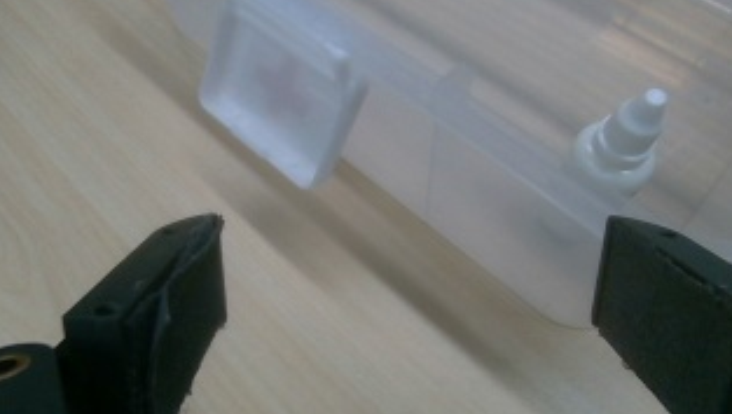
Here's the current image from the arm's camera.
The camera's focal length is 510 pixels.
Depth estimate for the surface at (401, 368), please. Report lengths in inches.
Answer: 8.4 inches.
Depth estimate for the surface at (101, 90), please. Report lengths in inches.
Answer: 11.2 inches.
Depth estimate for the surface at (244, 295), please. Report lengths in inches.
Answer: 9.0 inches.
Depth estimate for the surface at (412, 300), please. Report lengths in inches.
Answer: 8.8 inches.
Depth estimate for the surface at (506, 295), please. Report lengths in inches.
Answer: 8.8 inches.
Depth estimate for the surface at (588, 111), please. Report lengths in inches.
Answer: 10.4 inches.
